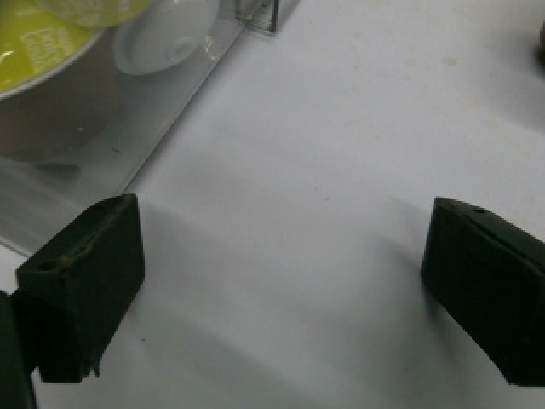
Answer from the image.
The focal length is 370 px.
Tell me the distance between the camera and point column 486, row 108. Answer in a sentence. The camera's distance to point column 486, row 108 comes out to 13.7 centimeters.
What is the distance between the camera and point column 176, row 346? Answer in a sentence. Point column 176, row 346 is at a depth of 9.2 centimeters.
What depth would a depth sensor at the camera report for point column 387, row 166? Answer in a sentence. Point column 387, row 166 appears at a camera distance of 12.2 centimeters.
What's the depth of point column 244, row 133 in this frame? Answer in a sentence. Seen from the camera, point column 244, row 133 lies at a depth of 12.4 centimeters.
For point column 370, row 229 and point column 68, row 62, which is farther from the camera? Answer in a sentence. Ranking point column 370, row 229 and point column 68, row 62 by depth, the farther comes out as point column 370, row 229.
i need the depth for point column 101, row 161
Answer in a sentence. The photo places point column 101, row 161 at a depth of 11.4 centimeters.
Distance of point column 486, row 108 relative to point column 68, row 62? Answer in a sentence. A string stretched from point column 68, row 62 to point column 486, row 108 would measure 13.5 centimeters.
